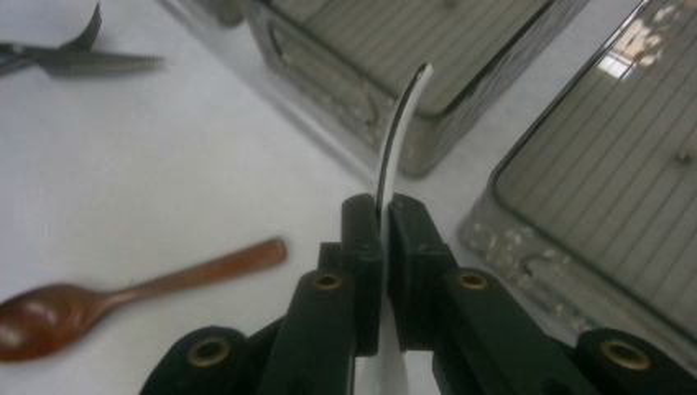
Comparing pixel (436,175) and pixel (362,323), the smaller distance from the camera belongs to pixel (362,323).
The distance between the lens and pixel (20,28) is 11.7 in.
Pixel (76,28) has a depth from the camera of 11.6 in.
Straight-line distance, pixel (436,175) to pixel (76,28): 12.4 in.
Between pixel (74,142) and pixel (597,112), the distance is 14.3 in.
The offset in depth of pixel (74,142) relative to pixel (655,148) is 1.5 in.
Pixel (597,112) lies at roughly 9.1 in from the camera.
